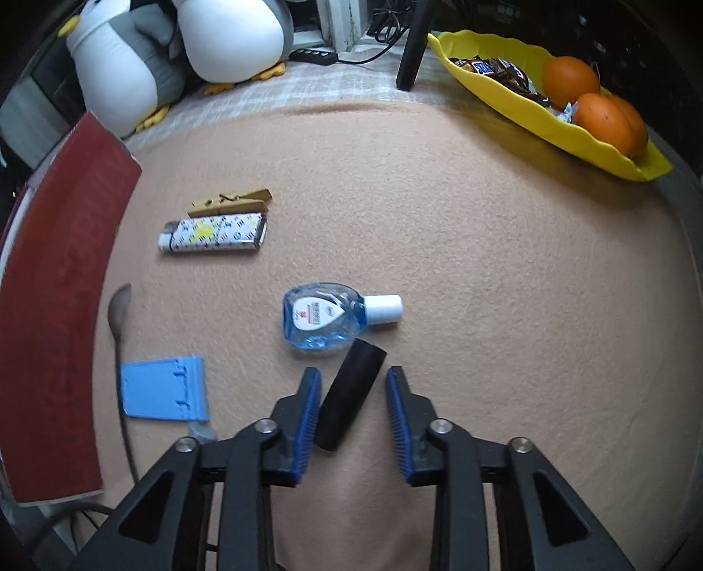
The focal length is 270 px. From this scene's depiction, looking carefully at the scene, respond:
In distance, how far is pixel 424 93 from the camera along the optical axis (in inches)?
7.35

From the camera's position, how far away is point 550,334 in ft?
0.412

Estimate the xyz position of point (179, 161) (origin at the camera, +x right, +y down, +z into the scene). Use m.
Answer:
(-0.160, -0.133, 0.187)

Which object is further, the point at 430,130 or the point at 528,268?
the point at 430,130

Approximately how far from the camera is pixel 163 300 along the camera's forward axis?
15.0 cm

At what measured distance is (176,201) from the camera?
0.566 ft

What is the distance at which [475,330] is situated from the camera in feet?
0.429

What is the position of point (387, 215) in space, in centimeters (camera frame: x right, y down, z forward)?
(2.1, -5.3, 15.2)

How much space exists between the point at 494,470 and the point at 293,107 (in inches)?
10.99

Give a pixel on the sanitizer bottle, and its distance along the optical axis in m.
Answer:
(325,317), 0.121 m

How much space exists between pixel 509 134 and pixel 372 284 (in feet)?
0.605

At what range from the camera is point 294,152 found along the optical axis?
0.173m

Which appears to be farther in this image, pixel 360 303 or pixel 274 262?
pixel 274 262

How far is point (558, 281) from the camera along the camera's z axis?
5.24 inches

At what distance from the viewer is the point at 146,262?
160 mm

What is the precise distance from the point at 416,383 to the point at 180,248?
0.165 metres

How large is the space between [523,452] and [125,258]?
0.901 feet

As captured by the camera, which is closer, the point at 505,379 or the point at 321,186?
the point at 505,379
